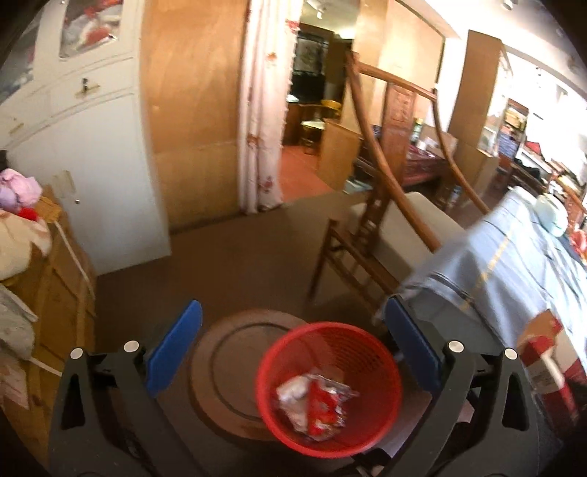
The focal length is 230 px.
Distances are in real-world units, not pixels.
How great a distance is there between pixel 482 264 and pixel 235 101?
4.473 ft

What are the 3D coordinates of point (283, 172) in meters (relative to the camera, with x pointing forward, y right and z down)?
(2.370, -0.116, -0.676)

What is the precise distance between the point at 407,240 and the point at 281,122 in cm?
114.4

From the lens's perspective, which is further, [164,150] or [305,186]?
[305,186]

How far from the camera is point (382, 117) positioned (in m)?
0.654

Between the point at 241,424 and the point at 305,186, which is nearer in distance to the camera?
the point at 241,424

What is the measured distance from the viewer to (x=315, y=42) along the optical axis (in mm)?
2693

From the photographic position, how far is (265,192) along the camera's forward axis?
1.598m

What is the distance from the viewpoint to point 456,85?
5.124 ft

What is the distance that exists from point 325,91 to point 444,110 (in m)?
2.200

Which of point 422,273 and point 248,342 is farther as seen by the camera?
point 248,342

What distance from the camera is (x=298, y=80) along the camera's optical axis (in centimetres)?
308.1

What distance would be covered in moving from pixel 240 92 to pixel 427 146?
1.920 meters

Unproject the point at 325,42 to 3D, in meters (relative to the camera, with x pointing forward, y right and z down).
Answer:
(2.752, 0.529, -3.242)

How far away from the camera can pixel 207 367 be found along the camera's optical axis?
1.272 ft

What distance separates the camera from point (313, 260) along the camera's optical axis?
1240mm

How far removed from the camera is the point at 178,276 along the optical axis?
3.307 feet

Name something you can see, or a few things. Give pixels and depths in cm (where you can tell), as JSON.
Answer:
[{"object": "red mesh bin", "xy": [328, 385]}, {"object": "round wooden stool", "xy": [228, 367], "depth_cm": 39.7}, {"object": "carton", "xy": [542, 352]}, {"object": "wooden chair", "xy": [367, 239], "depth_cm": 63.5}]
